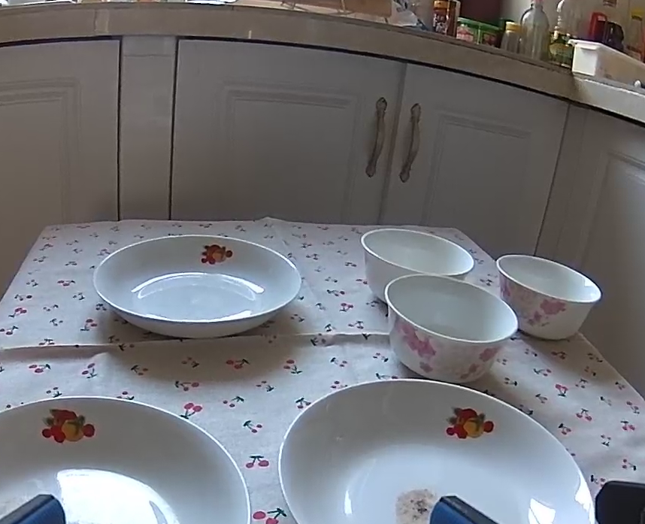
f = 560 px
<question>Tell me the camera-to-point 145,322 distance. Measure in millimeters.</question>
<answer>411</answer>
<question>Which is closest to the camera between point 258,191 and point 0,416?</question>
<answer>point 0,416</answer>
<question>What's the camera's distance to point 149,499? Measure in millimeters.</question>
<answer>272</answer>
